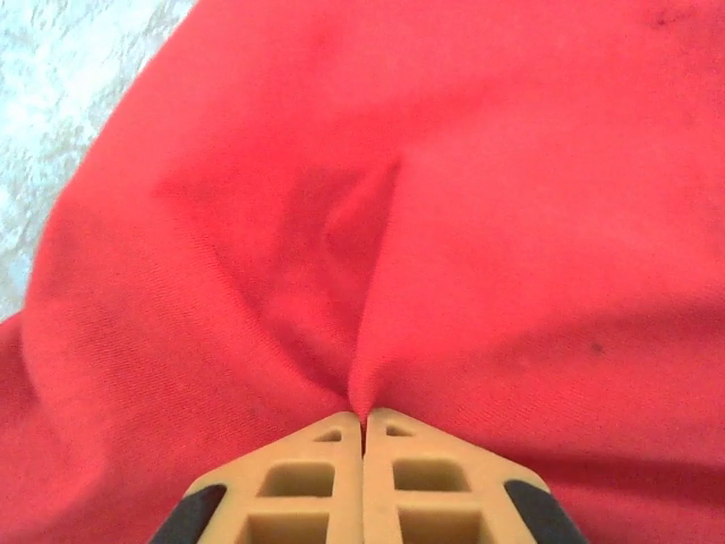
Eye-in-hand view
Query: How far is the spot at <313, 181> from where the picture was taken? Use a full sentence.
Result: The spot at <313, 181> is at a depth of 10.3cm.
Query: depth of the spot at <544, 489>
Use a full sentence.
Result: In this image, the depth of the spot at <544, 489> is roughly 6.1cm.
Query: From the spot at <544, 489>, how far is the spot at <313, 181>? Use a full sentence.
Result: The distance from the spot at <544, 489> to the spot at <313, 181> is 7.5cm.
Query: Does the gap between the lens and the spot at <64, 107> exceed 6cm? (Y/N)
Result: Y
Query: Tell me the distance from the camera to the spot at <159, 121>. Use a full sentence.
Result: Looking through the camera, the spot at <159, 121> is about 9.6cm away.
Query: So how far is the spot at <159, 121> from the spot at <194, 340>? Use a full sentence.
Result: A straight line from the spot at <159, 121> to the spot at <194, 340> would be 4.8cm long.
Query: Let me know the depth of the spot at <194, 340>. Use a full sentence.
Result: The spot at <194, 340> sits 9.2cm from the camera.
